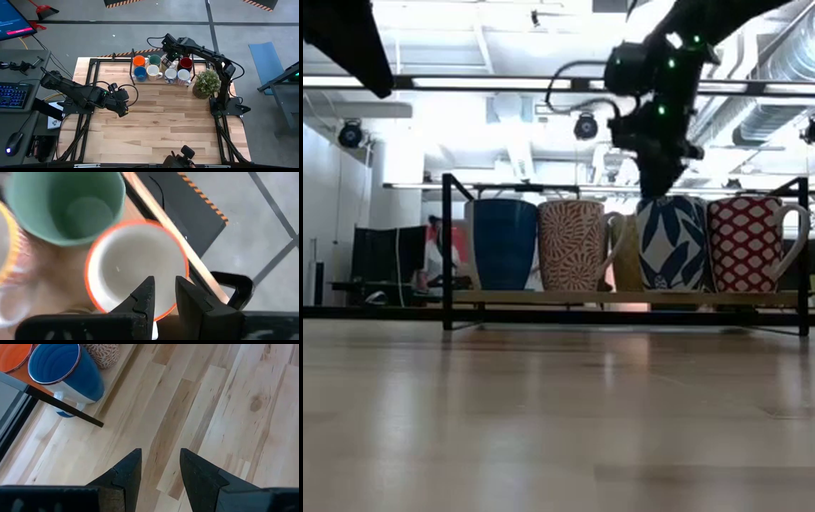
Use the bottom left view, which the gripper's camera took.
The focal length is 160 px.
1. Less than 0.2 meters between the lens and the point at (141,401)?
Nope.
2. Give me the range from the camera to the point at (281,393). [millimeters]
It's 290 millimeters away.
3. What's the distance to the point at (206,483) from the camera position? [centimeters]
Its depth is about 7.0 centimeters.
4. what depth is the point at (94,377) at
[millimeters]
About 263 millimeters from the camera.
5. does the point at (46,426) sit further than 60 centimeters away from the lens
Nope.
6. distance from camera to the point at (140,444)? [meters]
Maybe 0.317 meters.
